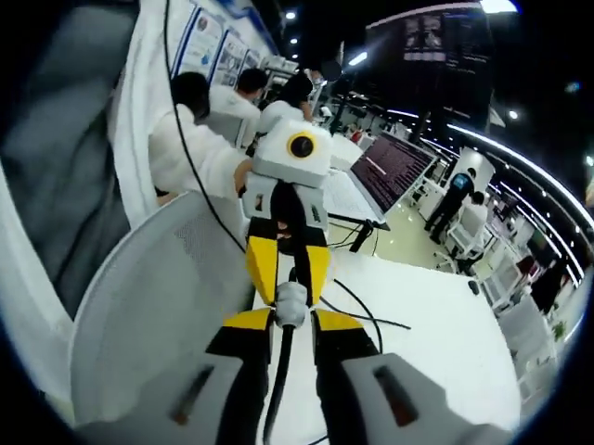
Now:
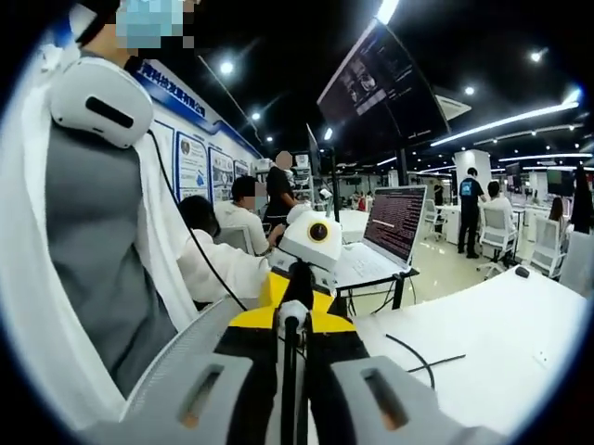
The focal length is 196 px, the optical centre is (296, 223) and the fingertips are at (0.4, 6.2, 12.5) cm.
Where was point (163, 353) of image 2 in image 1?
[113, 256]
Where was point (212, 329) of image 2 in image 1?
[170, 226]
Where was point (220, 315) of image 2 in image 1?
[183, 212]
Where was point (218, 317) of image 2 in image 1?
[180, 213]
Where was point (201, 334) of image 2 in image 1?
[158, 231]
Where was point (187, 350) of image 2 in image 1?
[139, 252]
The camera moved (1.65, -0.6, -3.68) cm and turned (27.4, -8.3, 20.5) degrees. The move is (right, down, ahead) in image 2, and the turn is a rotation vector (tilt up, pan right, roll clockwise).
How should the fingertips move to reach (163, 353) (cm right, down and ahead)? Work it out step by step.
Match in image 1: (113, 256)
Lens distortion: too large to triangulate
Depth by eye ≈ 13.9 cm
Right of the camera ≈ -14.3 cm
Down from the camera ≈ 14.0 cm
Offset = (right, down, depth) - fingertips = (-14.3, 14.0, 13.9) - (0.4, 6.2, 12.5) = (-14.7, 7.8, 1.4) cm
Between the fingers? no
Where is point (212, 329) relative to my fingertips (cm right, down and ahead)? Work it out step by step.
Match in image 1: (170, 226)
Lens distortion: too large to triangulate
Depth by eye ≈ 21.9 cm
Right of the camera ≈ -11.4 cm
Down from the camera ≈ 14.3 cm
Offset = (right, down, depth) - fingertips = (-11.4, 14.3, 21.9) - (0.4, 6.2, 12.5) = (-11.8, 8.1, 9.4) cm
Between the fingers? no
